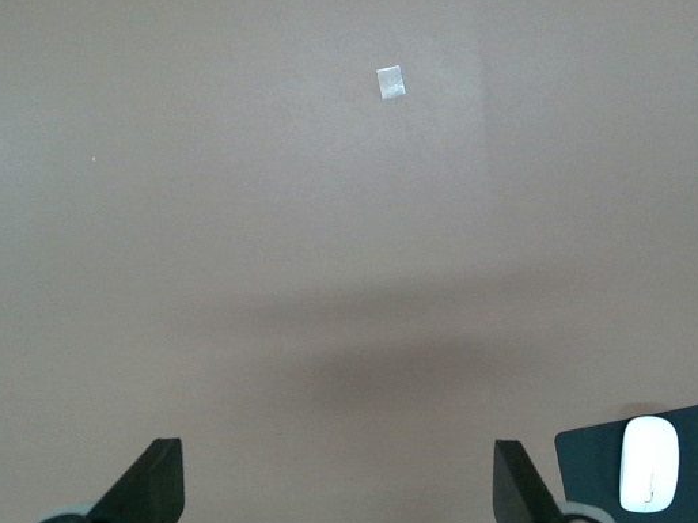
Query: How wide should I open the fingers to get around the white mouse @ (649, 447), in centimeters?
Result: My estimate is 5.8 centimeters.
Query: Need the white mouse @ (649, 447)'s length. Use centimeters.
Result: I'd put the white mouse @ (649, 447) at 10.9 centimeters.
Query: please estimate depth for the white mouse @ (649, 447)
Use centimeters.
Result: The white mouse @ (649, 447) sits about 55.6 centimeters away.
